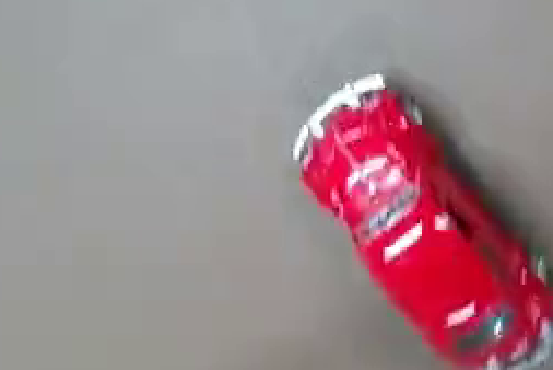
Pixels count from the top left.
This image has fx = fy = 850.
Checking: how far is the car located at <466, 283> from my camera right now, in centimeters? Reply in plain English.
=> Relative to the camera, the car located at <466, 283> sits at a depth of 29.1 centimeters.
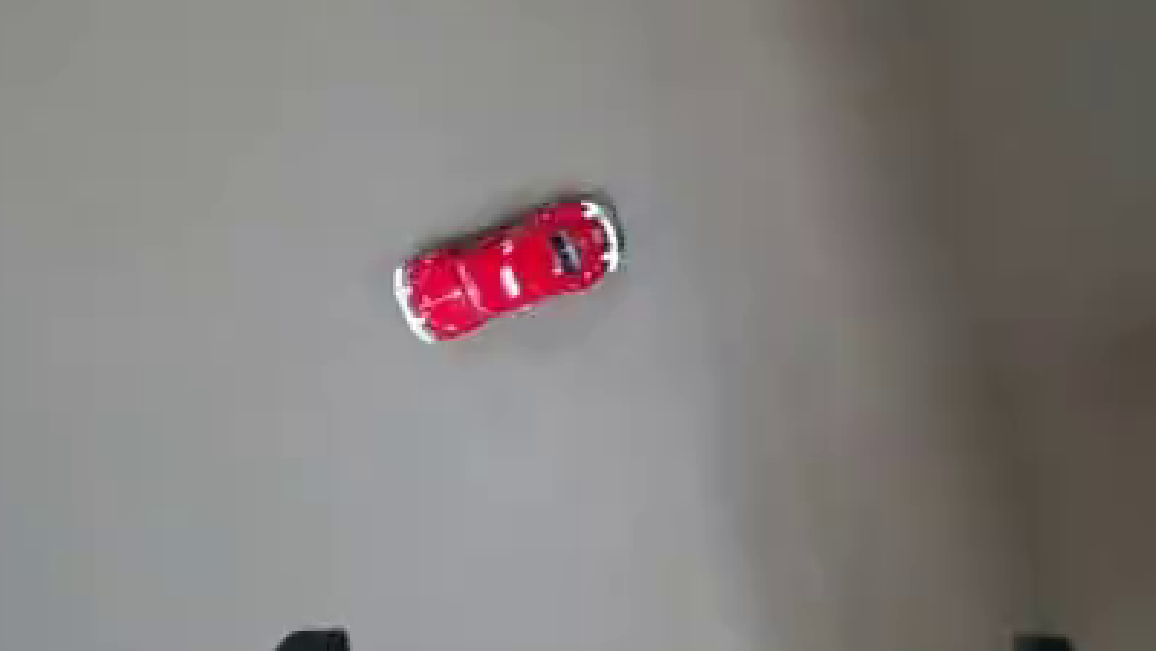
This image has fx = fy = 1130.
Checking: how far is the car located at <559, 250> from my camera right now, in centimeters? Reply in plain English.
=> Relative to the camera, the car located at <559, 250> sits at a depth of 57.9 centimeters.
